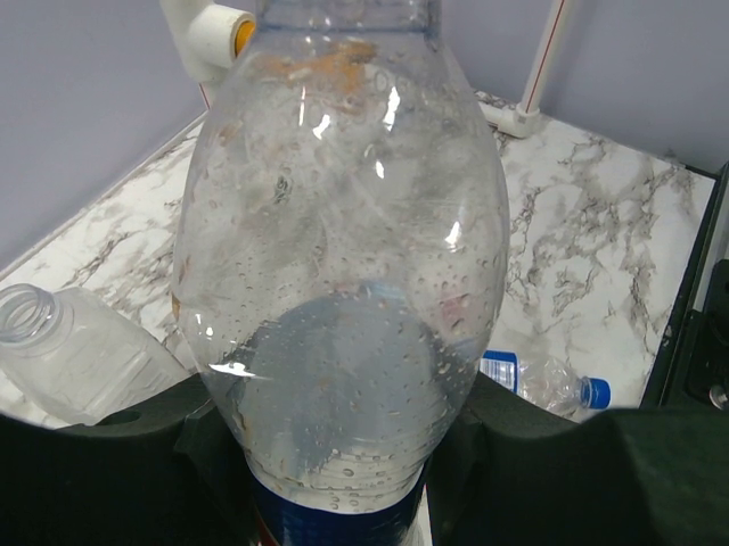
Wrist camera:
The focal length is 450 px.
Q1. Which is at a greater distance from the camera, the uncapped bottle near (68,347) or the point at (62,204)? Return JSON.
A1. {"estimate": "point at (62,204)"}

Q2. The point at (128,245) — depth? Use centimeters. Return JSON.
A2. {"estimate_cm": 57.7}

Q3. The point at (213,526) is how far from the camera? Use centimeters. Return JSON.
A3. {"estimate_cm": 8.0}

Q4. For this image, determine the depth of the point at (388,499). Use centimeters. Return JSON.
A4. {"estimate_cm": 5.8}

Q5. Estimate how far from the lens the point at (506,374) is. Use centimeters. Return JSON.
A5. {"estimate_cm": 42.3}

Q6. Can you estimate how far the uncapped bottle near (68,347) is from the point at (388,499)? Use centimeters. Return JSON.
A6. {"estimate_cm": 30.9}

Q7. What is the distance between the point at (128,245) and the point at (213,526), measured point to point? Use centimeters. Return JSON.
A7. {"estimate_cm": 57.9}

